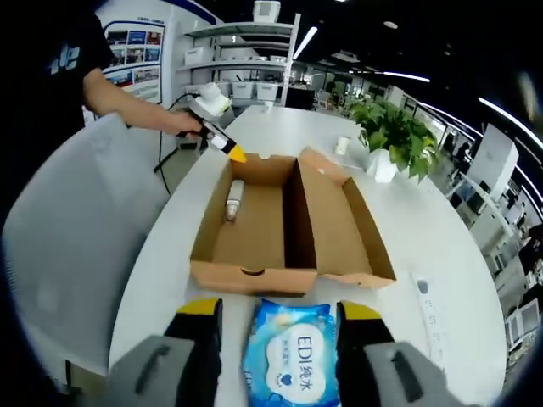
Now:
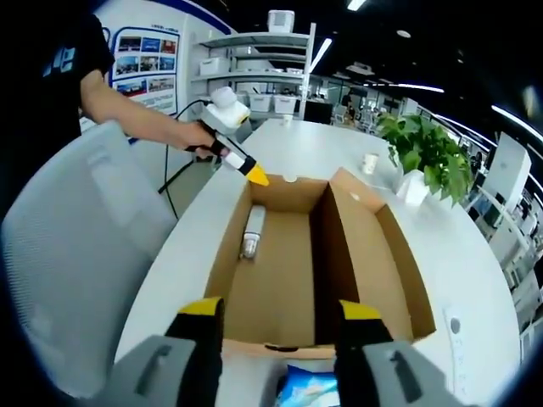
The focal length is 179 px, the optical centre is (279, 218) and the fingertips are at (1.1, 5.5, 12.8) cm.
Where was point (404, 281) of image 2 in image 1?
[365, 241]
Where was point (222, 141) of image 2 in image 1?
[208, 126]
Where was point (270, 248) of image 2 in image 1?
[248, 213]
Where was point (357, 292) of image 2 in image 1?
[314, 246]
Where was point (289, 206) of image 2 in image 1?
[264, 179]
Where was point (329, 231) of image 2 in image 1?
[297, 199]
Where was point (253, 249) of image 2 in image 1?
[234, 212]
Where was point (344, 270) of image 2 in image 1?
[307, 230]
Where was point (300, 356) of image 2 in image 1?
[272, 289]
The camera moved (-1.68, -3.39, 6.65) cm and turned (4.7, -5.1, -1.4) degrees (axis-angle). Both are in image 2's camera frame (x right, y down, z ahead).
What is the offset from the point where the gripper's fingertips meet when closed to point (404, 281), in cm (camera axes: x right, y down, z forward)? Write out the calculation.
Same point in image 1: (365, 241)
Lens distortion: too large to triangulate
Estimated depth ≈ 24.0 cm
Right of the camera ≈ 21.6 cm
Down from the camera ≈ 11.0 cm
Offset = (right, down, depth) - fingertips = (21.6, 11.0, 24.0) - (1.1, 5.5, 12.8) = (20.5, 5.5, 11.2) cm
Is that point where the fingertips would close? no
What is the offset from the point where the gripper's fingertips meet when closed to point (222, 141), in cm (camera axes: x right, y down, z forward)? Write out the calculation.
Same point in image 1: (208, 126)
Lens distortion: too large to triangulate
Estimated depth ≈ 27.9 cm
Right of the camera ≈ -9.8 cm
Down from the camera ≈ -13.4 cm
Offset = (right, down, depth) - fingertips = (-9.8, -13.4, 27.9) - (1.1, 5.5, 12.8) = (-10.9, -18.9, 15.1) cm
Is that point where the fingertips would close? no
